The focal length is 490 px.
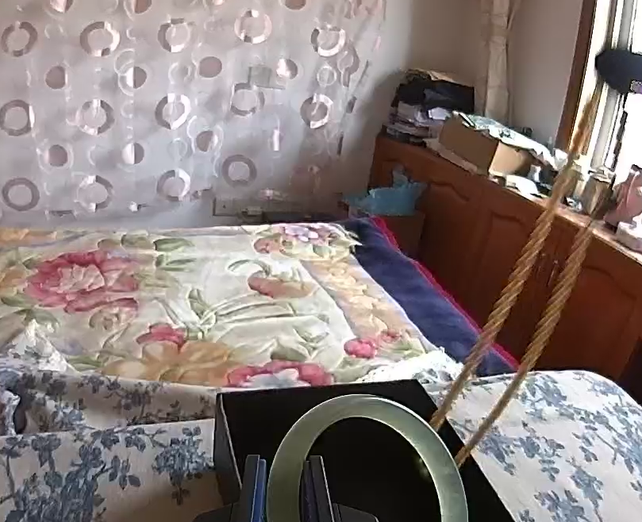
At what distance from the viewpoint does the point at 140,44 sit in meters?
1.713

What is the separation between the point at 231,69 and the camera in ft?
6.271

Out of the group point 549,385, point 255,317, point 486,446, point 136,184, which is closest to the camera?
point 486,446

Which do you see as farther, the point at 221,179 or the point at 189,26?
the point at 221,179

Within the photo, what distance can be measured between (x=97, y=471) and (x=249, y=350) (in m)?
0.625

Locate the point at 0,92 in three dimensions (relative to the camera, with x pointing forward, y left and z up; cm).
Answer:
(152.7, 120.6, 72.0)

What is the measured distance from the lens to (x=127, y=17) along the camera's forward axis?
164.5 cm

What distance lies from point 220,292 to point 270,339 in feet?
0.716

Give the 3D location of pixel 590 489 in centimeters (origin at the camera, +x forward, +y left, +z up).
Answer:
(30.4, -21.2, -16.3)

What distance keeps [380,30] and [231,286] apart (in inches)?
62.09

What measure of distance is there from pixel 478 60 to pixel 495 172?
0.705 meters

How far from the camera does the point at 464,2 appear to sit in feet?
7.132

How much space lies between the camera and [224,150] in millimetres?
2046

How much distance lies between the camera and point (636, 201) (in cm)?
139.4

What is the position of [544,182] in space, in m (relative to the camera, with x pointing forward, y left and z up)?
(1.767, -0.872, 0.334)

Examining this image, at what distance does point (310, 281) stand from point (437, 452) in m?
1.076

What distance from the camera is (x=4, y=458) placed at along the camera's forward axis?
23.6cm

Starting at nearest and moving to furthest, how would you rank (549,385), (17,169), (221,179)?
(549,385) → (17,169) → (221,179)

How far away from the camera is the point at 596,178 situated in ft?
5.168

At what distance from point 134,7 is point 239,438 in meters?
1.895

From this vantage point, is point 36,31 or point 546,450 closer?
point 546,450

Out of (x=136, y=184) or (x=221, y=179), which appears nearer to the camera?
(x=136, y=184)

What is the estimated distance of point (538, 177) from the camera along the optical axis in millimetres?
1756
